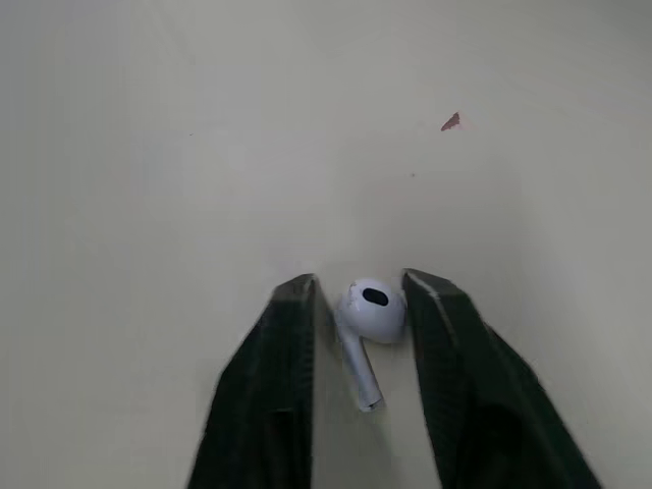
[INFO] additional distance pixel column 365, row 340 beyond pixel column 270, row 314 (mm): 22
[INFO] additional distance pixel column 376, row 276 beyond pixel column 421, row 319 (mm): 24
[INFO] pixel column 372, row 362 depth value (mm): 98
[INFO] sensor-to-pixel column 360, row 336 distance (mm): 98
